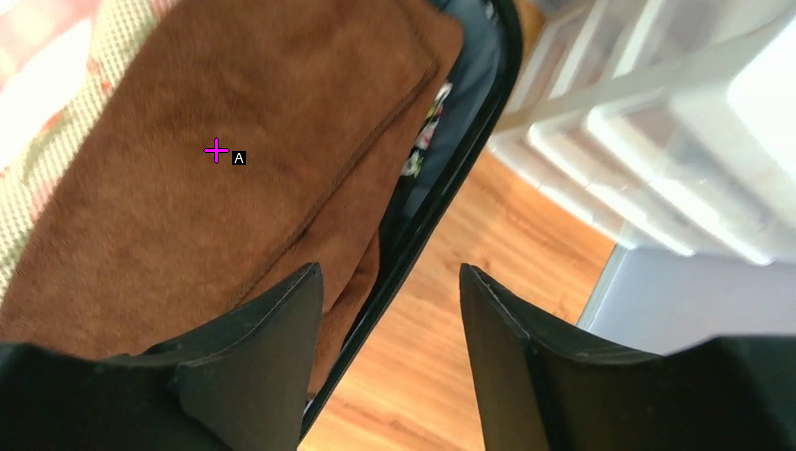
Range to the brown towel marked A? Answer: Approximately 27.4 cm
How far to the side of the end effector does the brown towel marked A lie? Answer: 11.6 cm to the left
